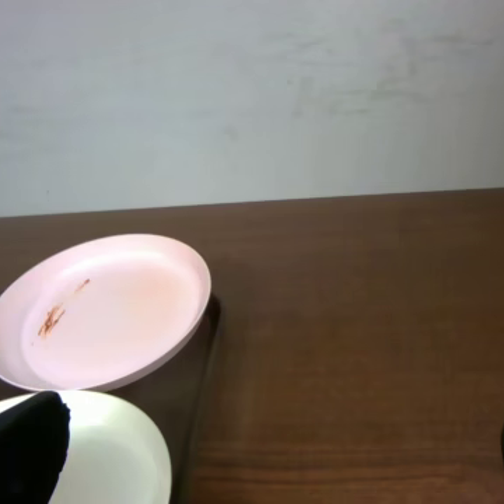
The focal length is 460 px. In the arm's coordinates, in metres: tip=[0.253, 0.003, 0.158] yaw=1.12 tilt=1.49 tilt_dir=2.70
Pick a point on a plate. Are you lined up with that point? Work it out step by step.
Plate: pixel (95, 317)
Spot straight below the gripper: below the picture
Offset right in the picture ≈ -0.180 m
Offset up in the picture ≈ 0.252 m
Picture right, in the arm's axes = (cos(yaw), sin(yaw)) = (cos(1.12), sin(1.12)) = (0.436, 0.900)
Picture up, in the arm's axes = (-sin(yaw), cos(yaw)) = (-0.900, 0.436)
Move = offset right * picture right + offset up * picture up = -0.180 * (0.436, 0.900) + 0.252 * (-0.900, 0.436) = (-0.305, -0.052) m
Goal = tip + move = (0.253, 0.003) + (-0.305, -0.052) = (-0.052, -0.049) m
Length of the move = sqrt((-0.305)^2 + (-0.052)^2) = 0.309 m
Lined up (within 0.02 m)? 0.309 >= 0.02, so no
